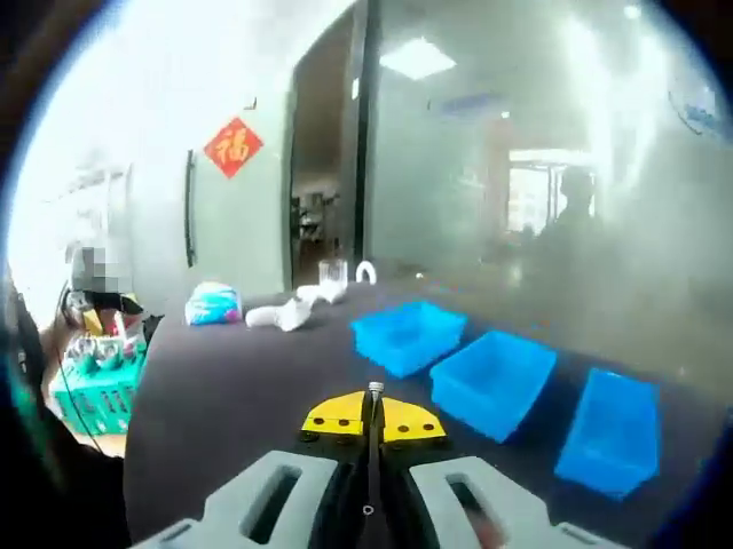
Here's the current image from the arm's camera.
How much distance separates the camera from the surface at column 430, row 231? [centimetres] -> 64.4
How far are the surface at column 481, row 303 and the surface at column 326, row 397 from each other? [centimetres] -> 42.9
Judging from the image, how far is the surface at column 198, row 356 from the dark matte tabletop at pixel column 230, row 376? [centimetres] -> 9.9
